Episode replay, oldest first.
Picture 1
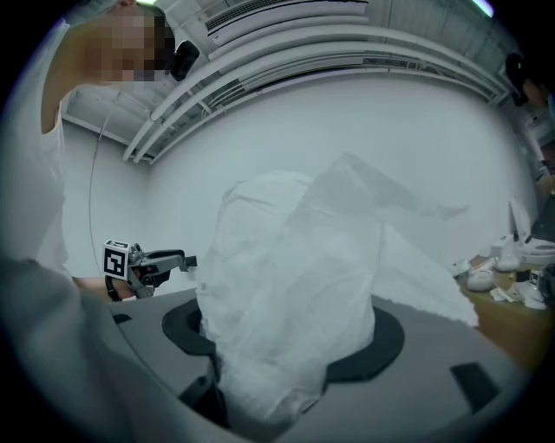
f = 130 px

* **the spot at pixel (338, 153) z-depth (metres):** 0.78
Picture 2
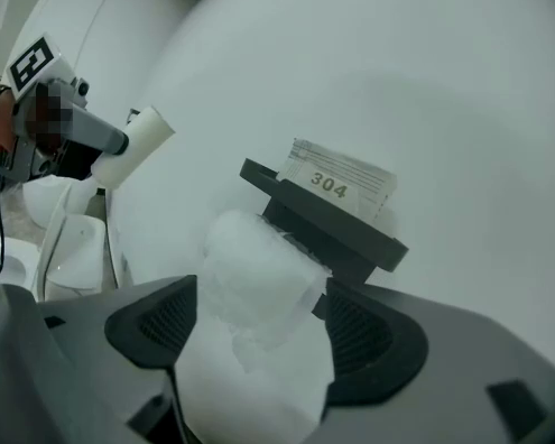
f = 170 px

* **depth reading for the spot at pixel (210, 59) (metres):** 0.39
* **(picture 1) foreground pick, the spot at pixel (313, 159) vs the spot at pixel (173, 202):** spot at pixel (313, 159)
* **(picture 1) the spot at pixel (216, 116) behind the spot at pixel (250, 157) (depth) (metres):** 0.21
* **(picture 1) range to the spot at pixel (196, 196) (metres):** 1.13
